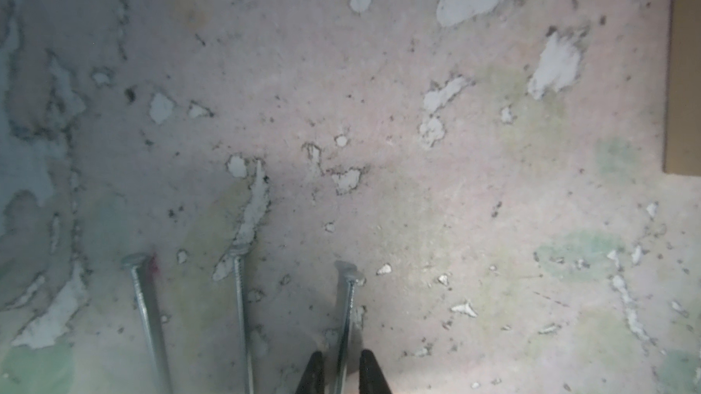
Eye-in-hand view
> from the fingertips, is the nail at (x=347, y=305) under 4 centimeters away
Reply YES or NO.
YES
